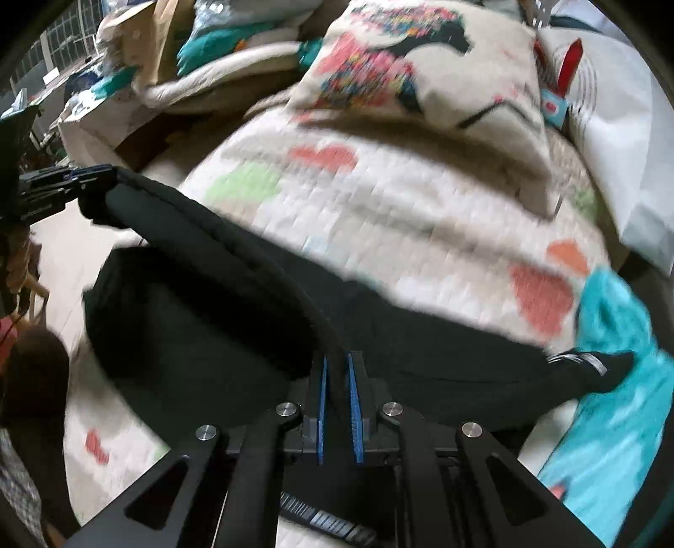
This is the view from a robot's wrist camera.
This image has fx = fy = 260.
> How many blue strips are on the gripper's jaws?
There are two blue strips.
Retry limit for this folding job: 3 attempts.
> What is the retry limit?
3 attempts
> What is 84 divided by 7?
84 divided by 7 is 12.
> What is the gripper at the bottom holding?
It is holding a piece of black fabric.
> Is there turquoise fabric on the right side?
Yes, there is turquoise fabric on the right.
> Which object has the greater depth, the pants located at <210, 320> or the patterned cushion located at <400, 71>?
The patterned cushion
